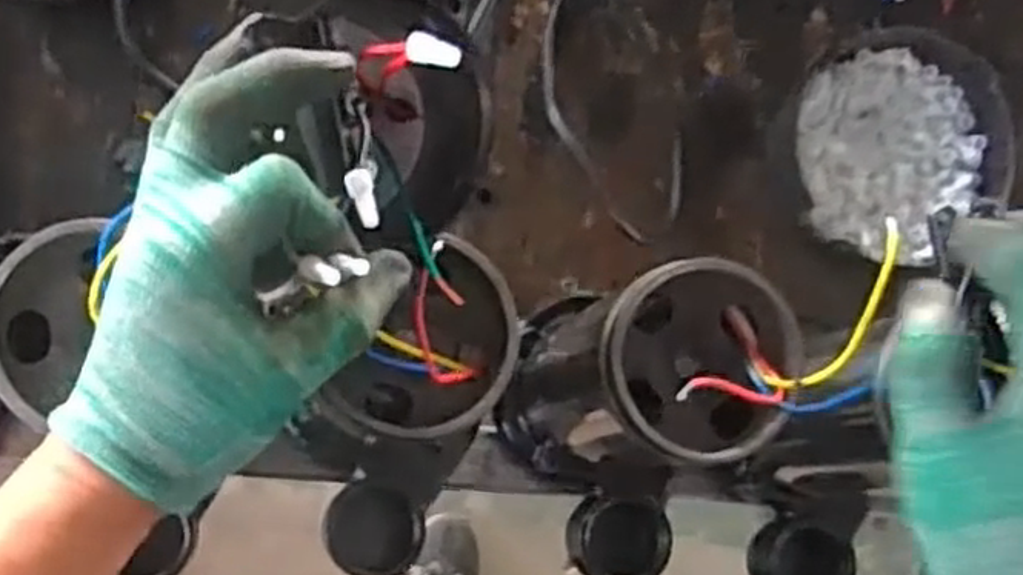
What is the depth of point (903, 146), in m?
0.62
